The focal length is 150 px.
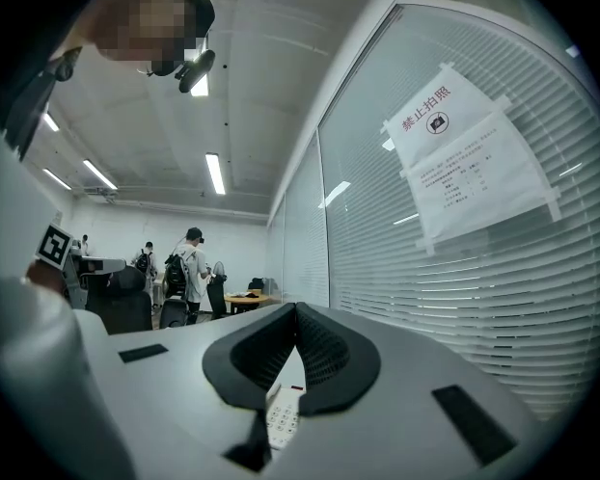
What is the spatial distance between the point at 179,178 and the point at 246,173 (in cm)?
220.8

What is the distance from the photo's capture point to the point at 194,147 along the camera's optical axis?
2434 mm

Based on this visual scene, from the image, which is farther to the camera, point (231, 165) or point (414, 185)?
point (231, 165)

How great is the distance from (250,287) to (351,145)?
4.120 metres

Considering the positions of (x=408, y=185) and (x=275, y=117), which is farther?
(x=275, y=117)

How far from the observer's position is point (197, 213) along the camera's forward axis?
12.239 ft

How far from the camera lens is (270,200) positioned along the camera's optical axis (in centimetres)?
391.0

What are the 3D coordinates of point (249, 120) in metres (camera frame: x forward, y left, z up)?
(1.969, 0.859, 2.028)

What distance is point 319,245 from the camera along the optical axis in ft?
3.005

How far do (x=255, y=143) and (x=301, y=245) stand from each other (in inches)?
96.78

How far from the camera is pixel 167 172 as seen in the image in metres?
3.000

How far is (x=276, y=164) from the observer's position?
3061 millimetres

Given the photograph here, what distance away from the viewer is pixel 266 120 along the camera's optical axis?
6.524ft

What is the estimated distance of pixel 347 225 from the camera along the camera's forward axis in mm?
662

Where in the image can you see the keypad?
(283, 416)

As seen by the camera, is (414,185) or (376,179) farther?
(376,179)

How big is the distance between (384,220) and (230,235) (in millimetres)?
4269

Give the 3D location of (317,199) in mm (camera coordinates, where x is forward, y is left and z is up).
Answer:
(983, -124, 285)
